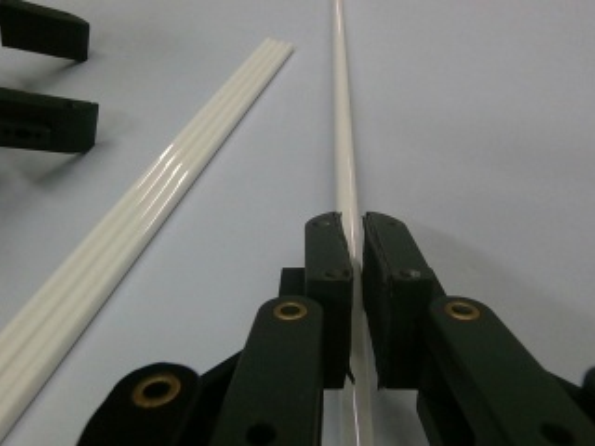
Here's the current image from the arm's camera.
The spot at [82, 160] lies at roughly 18.8cm from the camera.
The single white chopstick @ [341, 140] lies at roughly 14.6cm from the camera.
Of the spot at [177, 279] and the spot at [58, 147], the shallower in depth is the spot at [177, 279].
